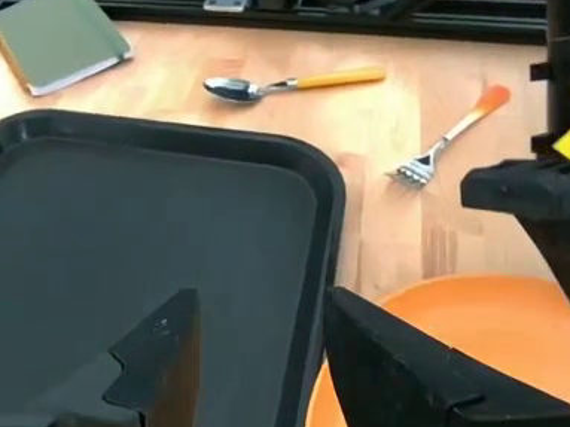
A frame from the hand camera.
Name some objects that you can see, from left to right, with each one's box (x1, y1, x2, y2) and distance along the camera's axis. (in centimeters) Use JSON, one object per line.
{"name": "spoon with yellow handle", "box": [204, 67, 385, 103], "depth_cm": 48.1}
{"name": "fork with orange handle", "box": [390, 85, 510, 189], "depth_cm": 41.1}

